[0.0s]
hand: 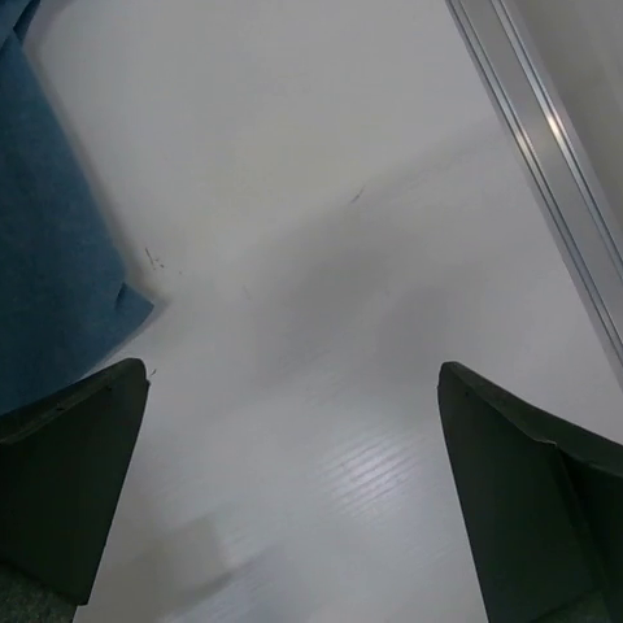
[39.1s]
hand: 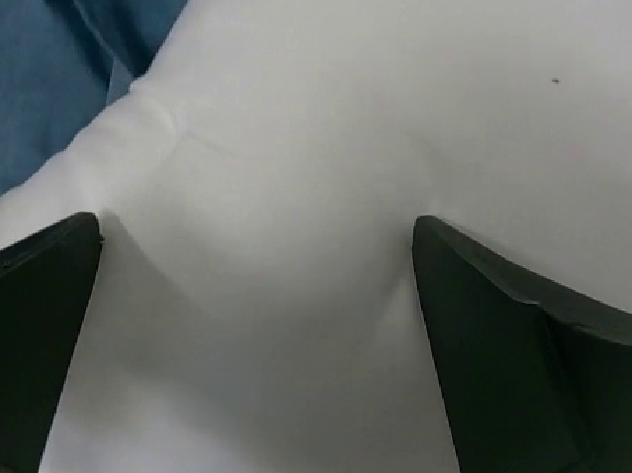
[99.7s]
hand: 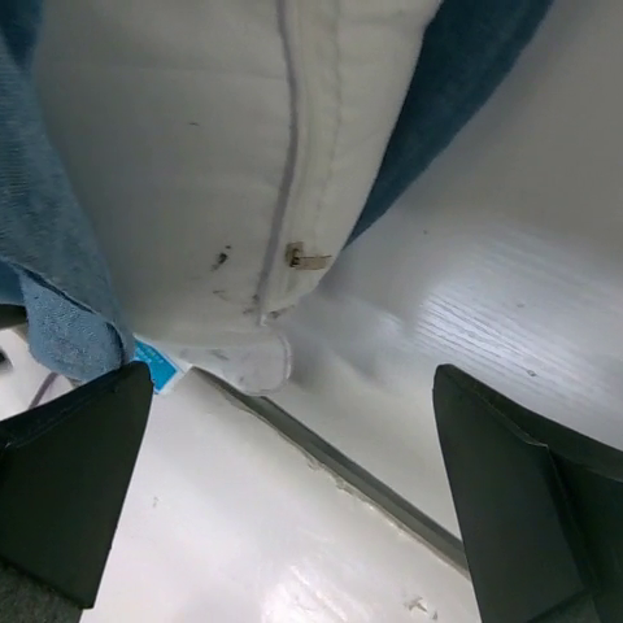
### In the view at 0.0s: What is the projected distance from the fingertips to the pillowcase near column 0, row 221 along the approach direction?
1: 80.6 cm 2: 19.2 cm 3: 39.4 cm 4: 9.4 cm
4

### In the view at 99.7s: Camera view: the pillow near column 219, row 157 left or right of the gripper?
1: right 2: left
2

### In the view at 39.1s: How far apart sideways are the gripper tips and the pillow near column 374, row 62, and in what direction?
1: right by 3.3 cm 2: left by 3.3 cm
1

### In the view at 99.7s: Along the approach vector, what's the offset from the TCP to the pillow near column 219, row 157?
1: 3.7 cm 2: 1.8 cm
1

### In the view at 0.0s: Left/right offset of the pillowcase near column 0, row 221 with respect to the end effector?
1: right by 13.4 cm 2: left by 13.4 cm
2

